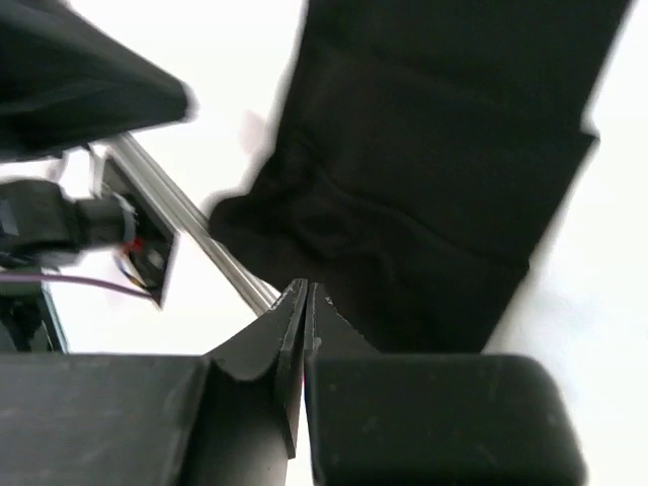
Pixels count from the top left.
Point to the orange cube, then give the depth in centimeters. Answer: I can't spot any orange cube.
